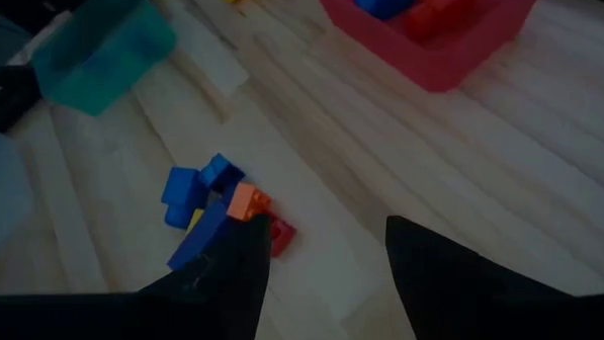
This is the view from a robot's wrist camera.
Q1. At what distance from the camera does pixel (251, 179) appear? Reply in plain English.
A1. It's 334 mm away.

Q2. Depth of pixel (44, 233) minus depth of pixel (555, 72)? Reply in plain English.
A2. About 154 mm.

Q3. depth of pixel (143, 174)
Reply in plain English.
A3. I'd say 392 mm.

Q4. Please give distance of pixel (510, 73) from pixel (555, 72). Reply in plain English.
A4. Somewhere around 32 mm.

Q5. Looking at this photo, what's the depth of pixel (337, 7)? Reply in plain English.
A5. It's roughly 316 mm from the lens.

